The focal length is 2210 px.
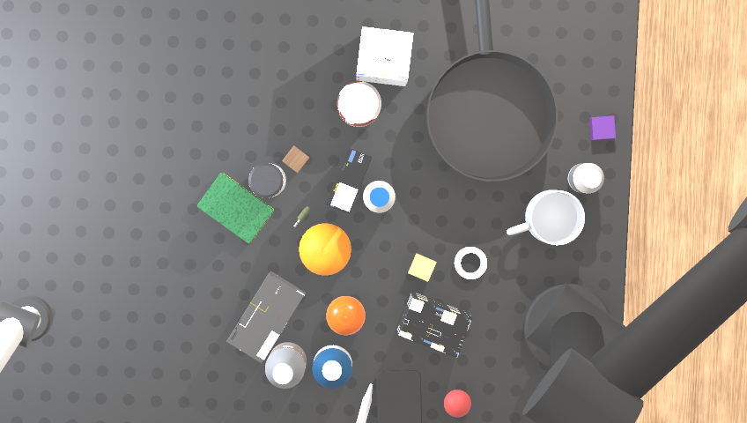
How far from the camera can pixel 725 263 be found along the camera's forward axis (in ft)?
9.424

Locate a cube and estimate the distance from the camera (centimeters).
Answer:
(422,267), 343.9 centimeters

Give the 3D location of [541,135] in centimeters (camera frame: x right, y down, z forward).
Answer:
(26.3, -12.0, 346.7)

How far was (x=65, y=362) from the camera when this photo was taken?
347.1 cm

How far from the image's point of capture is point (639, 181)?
13.667 ft

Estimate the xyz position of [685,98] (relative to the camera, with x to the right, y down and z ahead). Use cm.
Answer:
(58.9, -21.3, 416.4)

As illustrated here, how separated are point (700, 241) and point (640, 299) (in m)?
0.156

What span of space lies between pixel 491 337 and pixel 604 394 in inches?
28.28

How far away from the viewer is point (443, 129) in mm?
3465

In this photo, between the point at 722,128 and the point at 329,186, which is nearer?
the point at 329,186

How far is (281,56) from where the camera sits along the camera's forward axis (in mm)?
3466

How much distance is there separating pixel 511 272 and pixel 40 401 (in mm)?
768

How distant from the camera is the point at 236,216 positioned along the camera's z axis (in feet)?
11.291

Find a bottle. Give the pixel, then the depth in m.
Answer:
[586, 178], 3.337 m

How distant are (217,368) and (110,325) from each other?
18.1cm

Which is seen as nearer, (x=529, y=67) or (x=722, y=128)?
(x=529, y=67)

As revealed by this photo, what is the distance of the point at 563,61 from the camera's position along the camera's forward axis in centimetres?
346.9

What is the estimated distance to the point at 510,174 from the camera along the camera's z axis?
343.8 cm
